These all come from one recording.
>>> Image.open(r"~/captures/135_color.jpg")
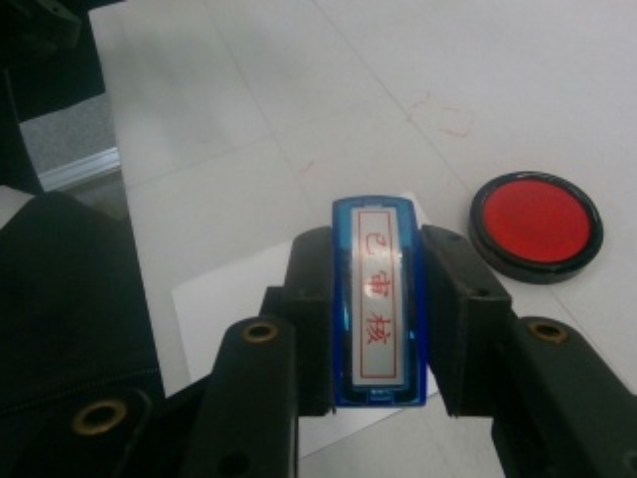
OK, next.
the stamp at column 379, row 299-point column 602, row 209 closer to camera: the stamp at column 379, row 299
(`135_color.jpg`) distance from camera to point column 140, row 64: 374 mm
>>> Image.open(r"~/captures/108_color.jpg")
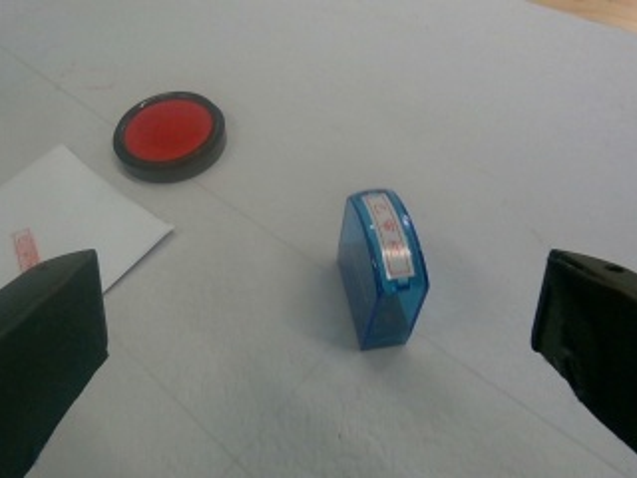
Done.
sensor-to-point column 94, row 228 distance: 230 mm
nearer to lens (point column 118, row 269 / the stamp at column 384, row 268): the stamp at column 384, row 268
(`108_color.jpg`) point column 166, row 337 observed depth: 197 mm
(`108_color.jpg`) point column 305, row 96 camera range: 295 mm
